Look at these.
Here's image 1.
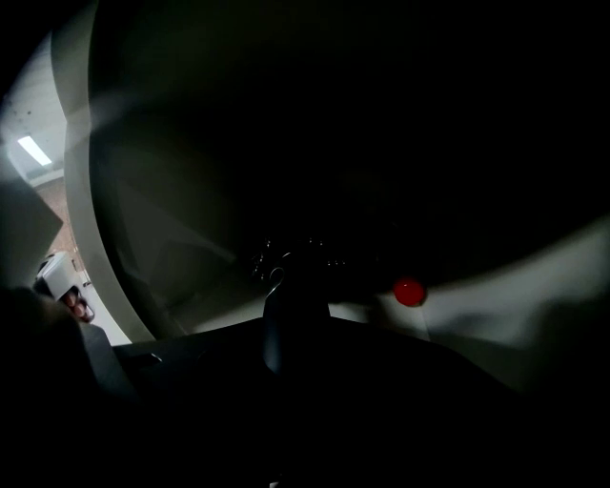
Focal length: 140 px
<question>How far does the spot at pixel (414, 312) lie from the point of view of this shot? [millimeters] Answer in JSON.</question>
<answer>{"estimate_mm": 137}</answer>
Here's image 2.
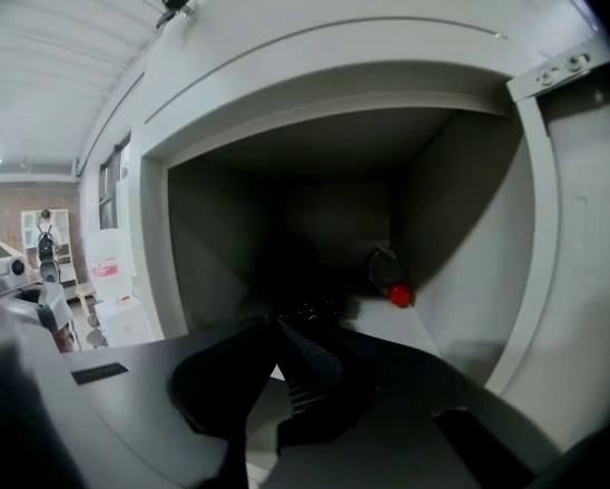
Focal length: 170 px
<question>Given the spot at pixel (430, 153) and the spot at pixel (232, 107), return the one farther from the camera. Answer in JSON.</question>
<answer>{"estimate": "spot at pixel (430, 153)"}</answer>
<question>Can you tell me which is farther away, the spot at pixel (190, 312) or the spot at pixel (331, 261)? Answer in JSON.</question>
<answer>{"estimate": "spot at pixel (331, 261)"}</answer>
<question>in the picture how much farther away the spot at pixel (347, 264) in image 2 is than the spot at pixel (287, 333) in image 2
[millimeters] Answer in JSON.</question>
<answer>{"estimate_mm": 361}</answer>
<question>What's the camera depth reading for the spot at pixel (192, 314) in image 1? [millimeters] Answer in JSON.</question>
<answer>{"estimate_mm": 136}</answer>
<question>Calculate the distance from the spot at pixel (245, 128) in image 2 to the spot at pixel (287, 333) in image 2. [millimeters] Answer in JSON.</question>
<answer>{"estimate_mm": 130}</answer>
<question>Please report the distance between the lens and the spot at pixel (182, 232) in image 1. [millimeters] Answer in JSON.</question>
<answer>{"estimate_mm": 143}</answer>
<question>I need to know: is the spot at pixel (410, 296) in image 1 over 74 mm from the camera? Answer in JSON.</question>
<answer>{"estimate": true}</answer>
